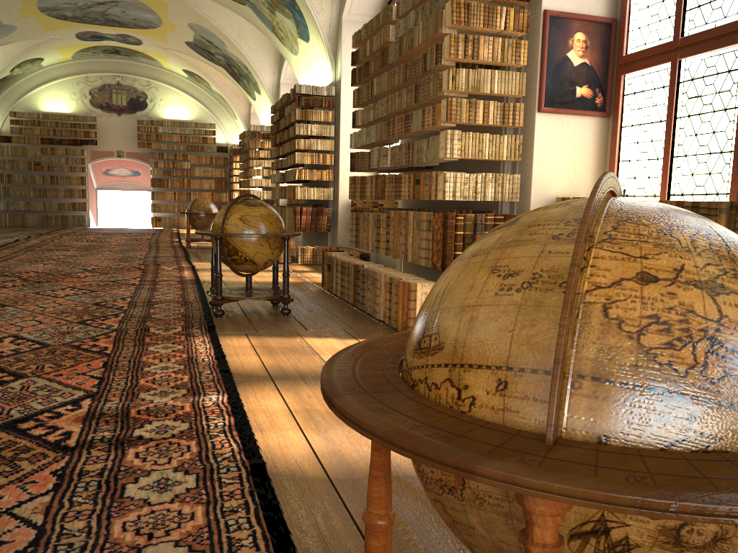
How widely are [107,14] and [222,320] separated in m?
18.7

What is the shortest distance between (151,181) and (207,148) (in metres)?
2.92

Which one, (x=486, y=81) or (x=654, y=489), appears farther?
(x=486, y=81)

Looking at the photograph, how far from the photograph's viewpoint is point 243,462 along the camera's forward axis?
3.25 m

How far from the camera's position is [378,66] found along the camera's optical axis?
27.2 ft

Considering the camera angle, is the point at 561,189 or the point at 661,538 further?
the point at 561,189

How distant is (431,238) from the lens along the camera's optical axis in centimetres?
678

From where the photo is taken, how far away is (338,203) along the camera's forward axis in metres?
14.1

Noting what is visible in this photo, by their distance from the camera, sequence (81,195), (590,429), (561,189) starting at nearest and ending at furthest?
1. (590,429)
2. (561,189)
3. (81,195)

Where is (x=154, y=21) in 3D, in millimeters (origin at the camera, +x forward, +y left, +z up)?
(21740, 7295, 9103)

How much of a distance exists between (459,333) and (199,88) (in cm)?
3099

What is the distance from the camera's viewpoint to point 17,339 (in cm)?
595

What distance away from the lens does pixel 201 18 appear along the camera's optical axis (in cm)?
1944

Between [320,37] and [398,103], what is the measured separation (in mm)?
7121

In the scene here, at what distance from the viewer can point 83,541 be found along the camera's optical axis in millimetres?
2485

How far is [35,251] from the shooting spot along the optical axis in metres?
15.2

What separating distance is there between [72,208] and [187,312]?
76.7 ft

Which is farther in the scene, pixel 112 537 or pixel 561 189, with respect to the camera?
pixel 561 189

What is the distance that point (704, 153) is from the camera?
560cm

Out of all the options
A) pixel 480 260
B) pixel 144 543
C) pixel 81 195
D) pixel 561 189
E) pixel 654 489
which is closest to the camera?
pixel 654 489

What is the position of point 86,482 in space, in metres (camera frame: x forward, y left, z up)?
(2.99, 1.32, -0.90)

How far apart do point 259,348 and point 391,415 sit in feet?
16.1

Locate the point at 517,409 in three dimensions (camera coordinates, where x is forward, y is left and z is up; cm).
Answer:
(111, -26, -21)
